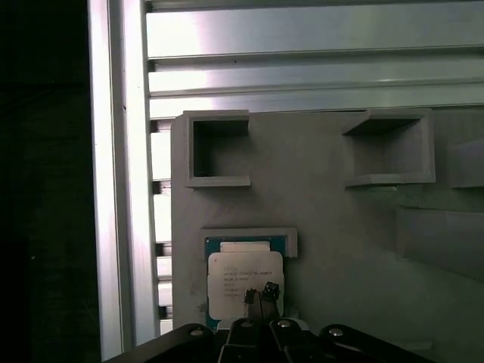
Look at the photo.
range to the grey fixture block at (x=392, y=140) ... 17.8 cm
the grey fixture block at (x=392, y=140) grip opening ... 4.7 cm
